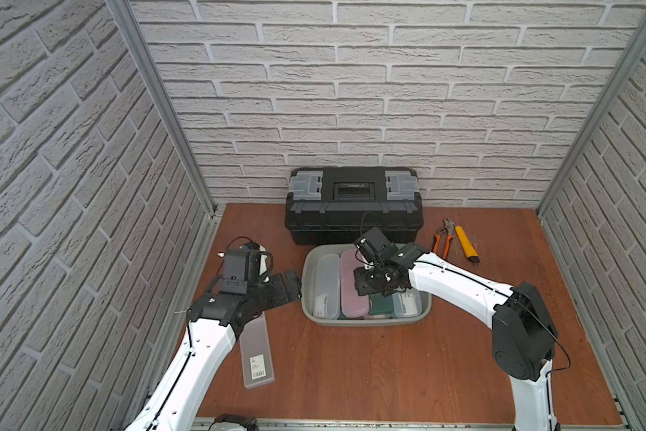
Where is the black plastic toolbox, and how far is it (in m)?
(360, 203), 0.998 m
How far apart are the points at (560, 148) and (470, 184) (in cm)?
28.5
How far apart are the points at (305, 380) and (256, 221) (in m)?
0.60
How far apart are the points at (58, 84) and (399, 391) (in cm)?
93.5
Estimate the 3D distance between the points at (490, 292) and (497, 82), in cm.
64.6
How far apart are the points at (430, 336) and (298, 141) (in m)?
0.69
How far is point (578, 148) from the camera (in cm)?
104.3
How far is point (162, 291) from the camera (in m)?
0.99
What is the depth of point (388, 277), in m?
0.67
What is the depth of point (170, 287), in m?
1.04
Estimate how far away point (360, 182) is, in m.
1.06
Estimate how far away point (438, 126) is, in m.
1.03
